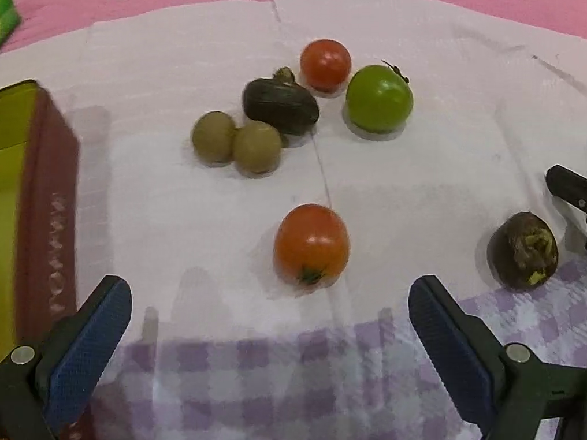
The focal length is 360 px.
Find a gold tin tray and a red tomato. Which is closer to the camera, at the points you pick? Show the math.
Gold tin tray: at (1, 293), depth ≈ 14.4 cm
Red tomato: at (325, 58), depth ≈ 19.6 cm
Comparison: 14.4 < 19.6
Closer: gold tin tray
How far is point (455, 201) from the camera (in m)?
0.175
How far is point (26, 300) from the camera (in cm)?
10.5
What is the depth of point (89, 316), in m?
0.080
